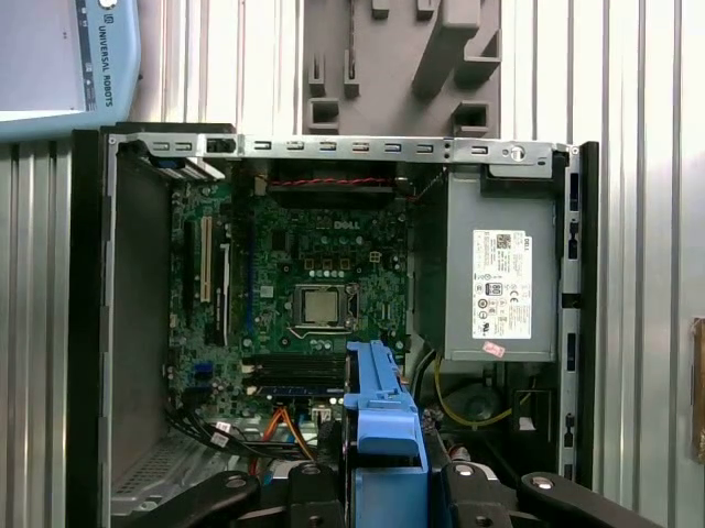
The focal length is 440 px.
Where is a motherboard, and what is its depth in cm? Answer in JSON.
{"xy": [278, 285], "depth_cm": 44.8}
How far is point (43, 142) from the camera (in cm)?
45.8
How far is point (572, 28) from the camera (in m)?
0.470
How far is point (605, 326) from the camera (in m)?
0.469
